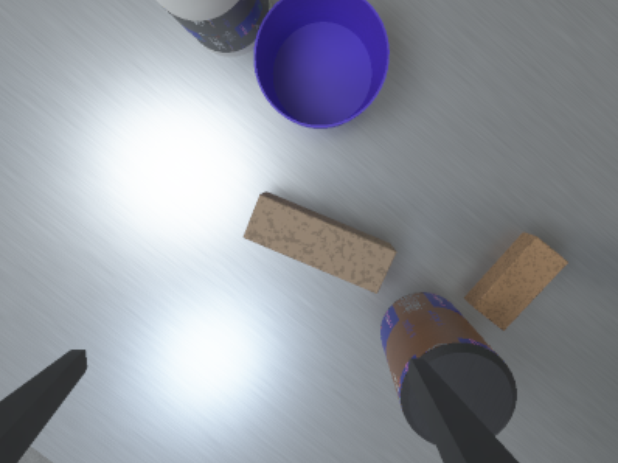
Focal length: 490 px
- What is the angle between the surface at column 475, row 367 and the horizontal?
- 0 degrees
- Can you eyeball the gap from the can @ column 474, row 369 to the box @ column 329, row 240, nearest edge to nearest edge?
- 2.4 centimeters
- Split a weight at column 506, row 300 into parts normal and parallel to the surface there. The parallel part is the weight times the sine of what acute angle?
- 0 degrees
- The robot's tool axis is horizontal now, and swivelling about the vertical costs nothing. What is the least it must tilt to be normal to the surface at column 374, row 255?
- 90 degrees
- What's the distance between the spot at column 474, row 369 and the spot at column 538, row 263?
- 12.5 centimeters
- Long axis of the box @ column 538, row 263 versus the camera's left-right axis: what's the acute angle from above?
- 52 degrees
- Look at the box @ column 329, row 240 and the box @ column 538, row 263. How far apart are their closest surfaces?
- 7.2 centimeters
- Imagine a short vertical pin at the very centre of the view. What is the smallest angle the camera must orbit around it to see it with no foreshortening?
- 82 degrees
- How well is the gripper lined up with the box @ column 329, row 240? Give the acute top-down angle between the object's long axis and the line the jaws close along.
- 21 degrees
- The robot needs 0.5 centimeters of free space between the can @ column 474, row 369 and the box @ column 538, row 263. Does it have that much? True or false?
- True
